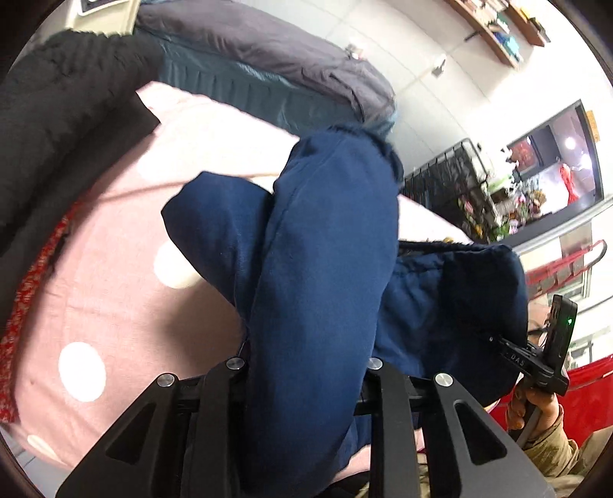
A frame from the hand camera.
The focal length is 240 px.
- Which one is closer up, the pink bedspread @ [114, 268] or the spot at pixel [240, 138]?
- The nearer one is the pink bedspread @ [114, 268].
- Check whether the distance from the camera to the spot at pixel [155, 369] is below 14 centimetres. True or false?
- false
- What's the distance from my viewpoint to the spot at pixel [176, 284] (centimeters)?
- It's 25.6 centimetres away.
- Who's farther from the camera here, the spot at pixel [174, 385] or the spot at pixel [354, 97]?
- The spot at pixel [354, 97] is more distant.
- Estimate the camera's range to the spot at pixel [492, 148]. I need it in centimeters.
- The spot at pixel [492, 148] sits about 112.4 centimetres away.
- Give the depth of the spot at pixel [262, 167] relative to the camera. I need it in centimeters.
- It's roughly 39.6 centimetres from the lens.
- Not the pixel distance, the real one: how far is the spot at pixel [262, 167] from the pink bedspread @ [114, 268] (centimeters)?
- It's about 29.5 centimetres.
